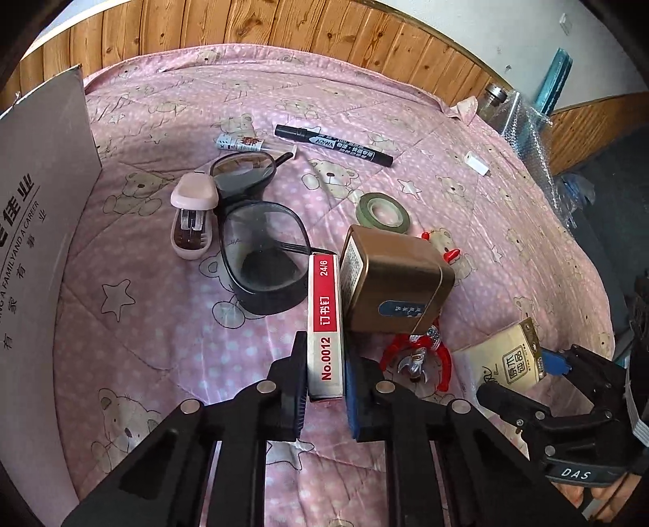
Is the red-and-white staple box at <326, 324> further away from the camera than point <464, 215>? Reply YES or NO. NO
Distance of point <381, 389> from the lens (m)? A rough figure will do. 0.08m
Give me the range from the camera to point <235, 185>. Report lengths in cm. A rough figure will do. 16cm
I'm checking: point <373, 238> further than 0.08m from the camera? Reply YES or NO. YES
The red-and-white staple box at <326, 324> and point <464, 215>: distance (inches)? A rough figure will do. 10in
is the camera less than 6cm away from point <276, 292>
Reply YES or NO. NO
